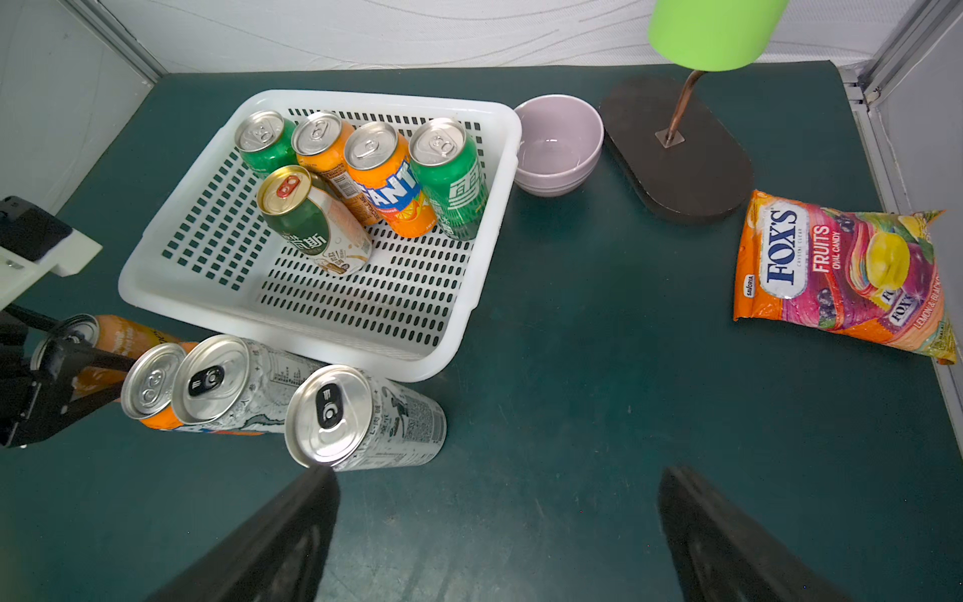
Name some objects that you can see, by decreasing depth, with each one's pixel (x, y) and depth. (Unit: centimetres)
1. light purple bowl: [562, 136], 42.0 cm
2. green desk lamp: [683, 163], 39.0 cm
3. white plastic basket: [208, 258], 37.5 cm
4. green can: [263, 140], 35.1 cm
5. green and white can: [319, 226], 33.3 cm
6. green can: [445, 162], 30.2 cm
7. orange candy bag: [873, 277], 29.2 cm
8. silver can: [227, 383], 21.7 cm
9. silver can: [342, 418], 19.7 cm

